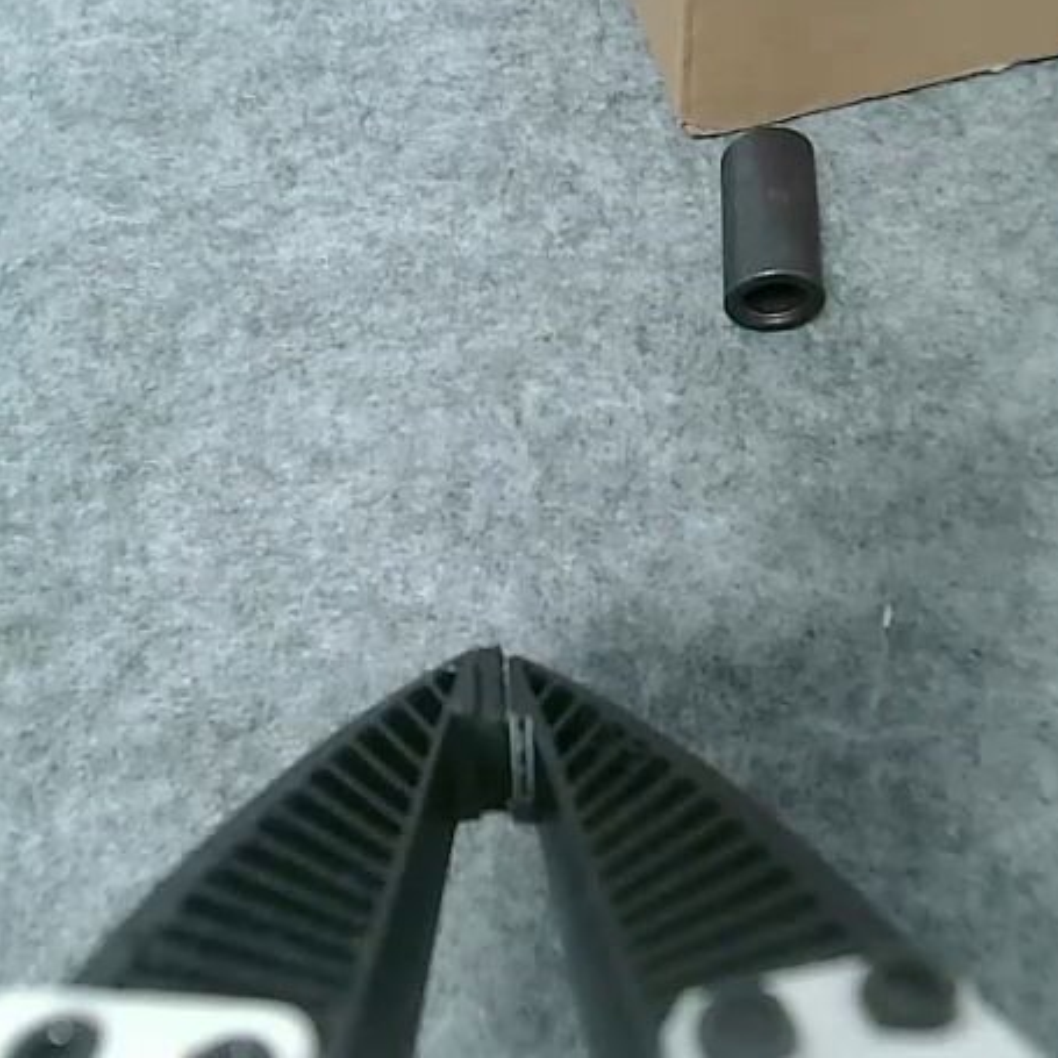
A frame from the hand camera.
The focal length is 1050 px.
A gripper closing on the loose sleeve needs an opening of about 1.8cm.
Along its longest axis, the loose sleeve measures 3.9cm.
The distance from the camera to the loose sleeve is 19.0cm.
